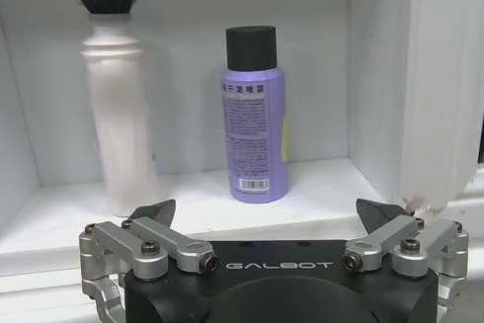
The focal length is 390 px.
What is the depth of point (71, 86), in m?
0.303
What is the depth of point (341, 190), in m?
0.291
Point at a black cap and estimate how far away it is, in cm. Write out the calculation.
Location: (250, 43)
Edges: (227, 49), (276, 47)
Size in pixels = sqrt((276 - 227)^2 + (49 - 47)^2) = 49 px
True size: about 3.3 cm
Distance from the camera = focal length * true size / size in pixels = 390 * 3.3 / 49 = 26.3 cm
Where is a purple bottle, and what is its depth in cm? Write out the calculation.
Location: (252, 78)
Edges: (251, 27), (258, 203)
Size in pixels = sqrt((258 - 251)^2 + (203 - 27)^2) = 176 px
True size: about 12.4 cm
Distance from the camera = focal length * true size / size in pixels = 390 * 12.4 / 176 = 27.5 cm
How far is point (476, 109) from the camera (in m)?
0.222
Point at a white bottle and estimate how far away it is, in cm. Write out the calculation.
Location: (114, 55)
Edges: (92, 108), (146, 99)
Size in pixels = sqrt((146 - 92)^2 + (108 - 99)^2) = 55 px
True size: about 3.4 cm
Distance from the camera = focal length * true size / size in pixels = 390 * 3.4 / 55 = 24.1 cm
